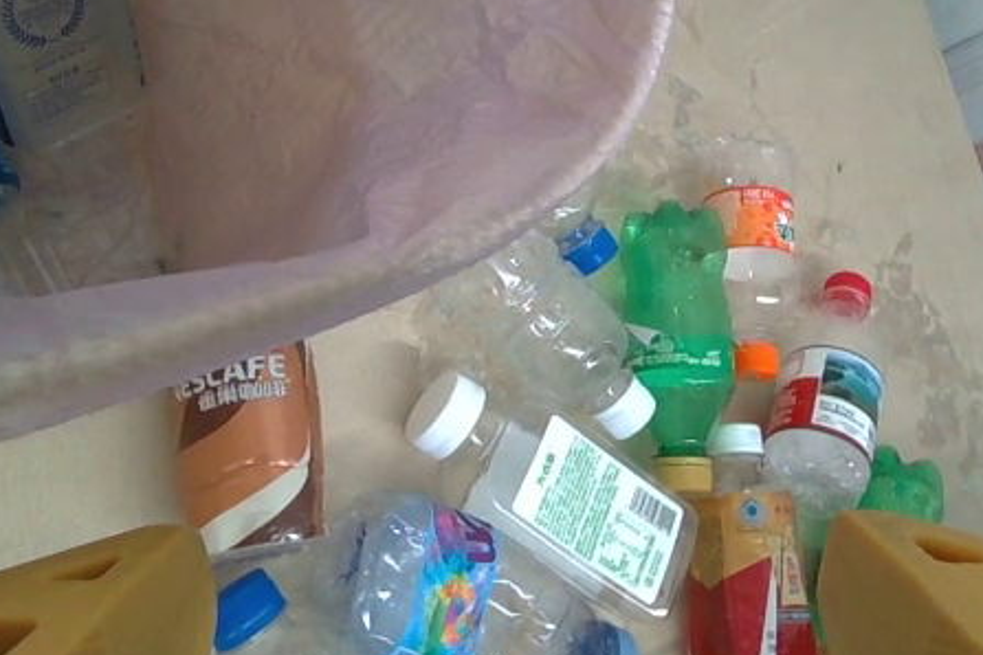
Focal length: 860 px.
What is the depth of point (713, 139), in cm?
60.7
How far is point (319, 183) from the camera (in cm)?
24.0
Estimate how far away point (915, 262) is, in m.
0.694
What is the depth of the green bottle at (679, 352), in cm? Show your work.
True size ≈ 16.2 cm
Opposite edges: (669, 201), (689, 492)
Apparent size = √((689 - 669)² + (492 - 201)²) = 292 px
Distance from the camera = focal length · true size / apparent size = 860 · 16.2 / 292 = 47.7 cm
